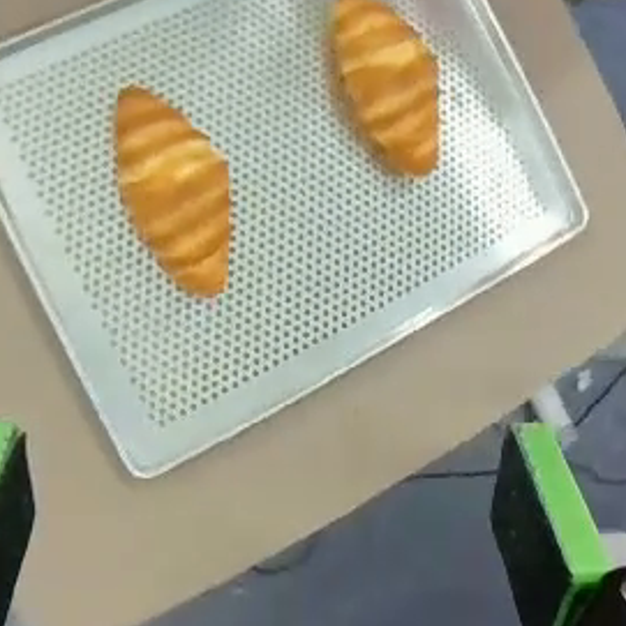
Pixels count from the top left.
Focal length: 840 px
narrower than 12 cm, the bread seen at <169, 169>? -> yes
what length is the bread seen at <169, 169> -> 11.2 cm
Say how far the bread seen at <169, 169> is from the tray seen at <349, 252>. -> 15.1 cm
